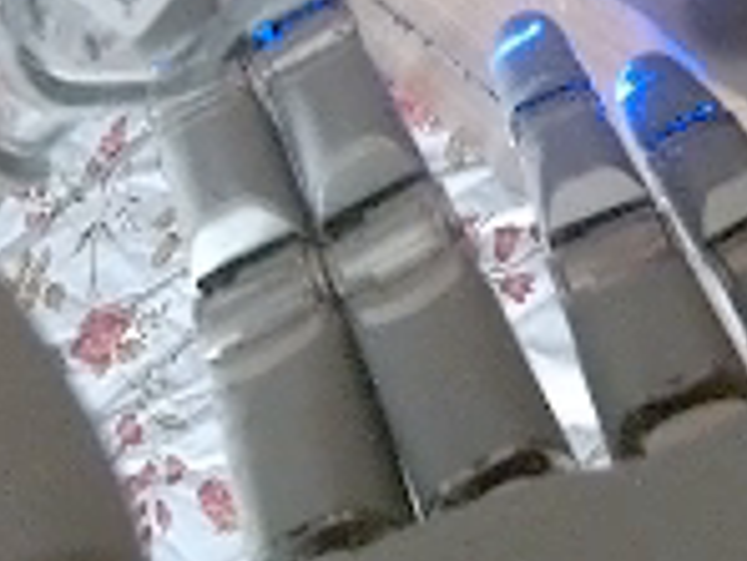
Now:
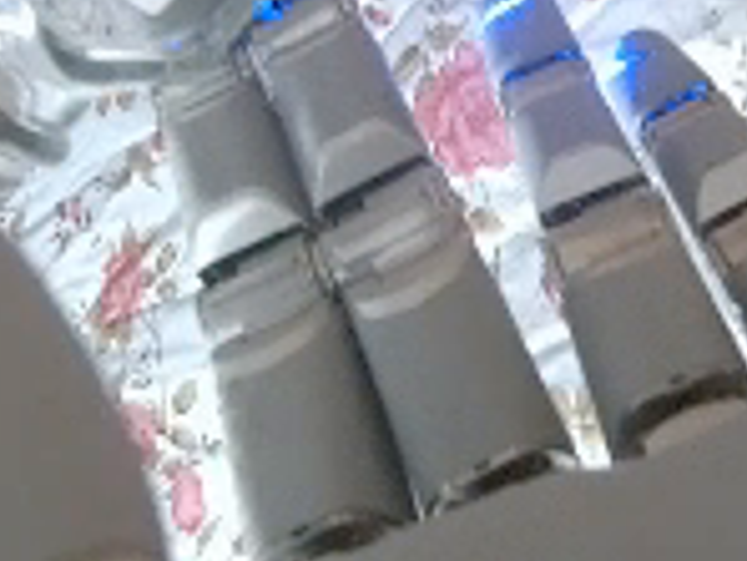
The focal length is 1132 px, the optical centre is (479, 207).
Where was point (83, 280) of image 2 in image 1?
out of view
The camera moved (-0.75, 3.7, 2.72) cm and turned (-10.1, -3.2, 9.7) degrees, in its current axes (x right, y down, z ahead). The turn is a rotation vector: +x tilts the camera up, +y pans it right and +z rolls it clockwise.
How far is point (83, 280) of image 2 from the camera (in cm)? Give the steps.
Match in image 1: out of view, so can't triangulate
Estimated depth ≈ 85.0 cm
